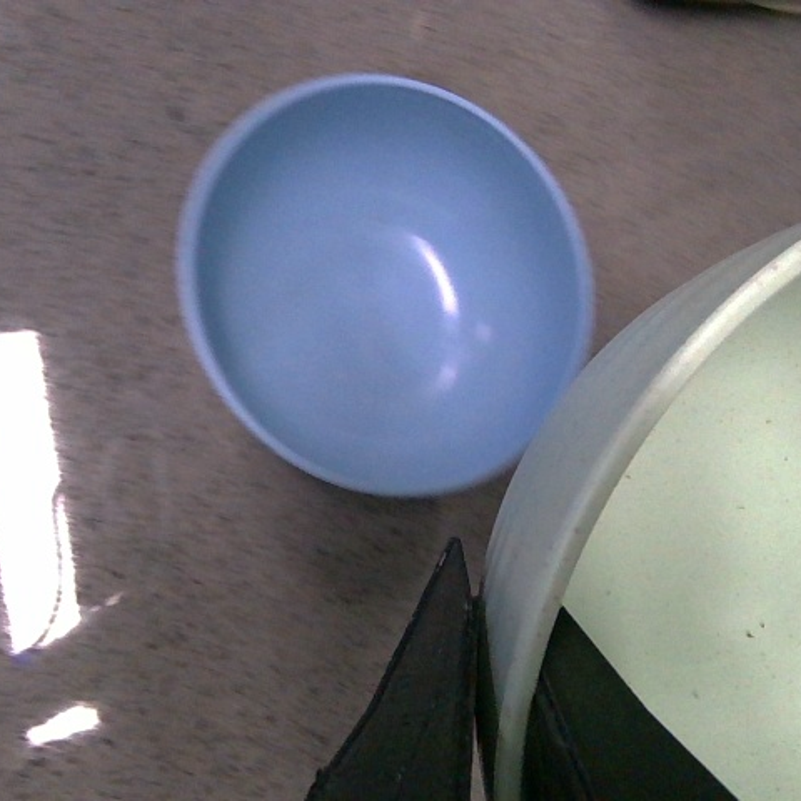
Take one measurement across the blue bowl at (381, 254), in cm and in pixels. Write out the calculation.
Real span ≈ 13.2 cm
Opposite edges: (267, 442), (493, 119)
Span in pixels = √((493 − 267)² + (442 − 119)²) = 394 px
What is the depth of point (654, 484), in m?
0.126
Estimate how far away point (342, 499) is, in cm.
24.5
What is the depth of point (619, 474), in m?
0.068
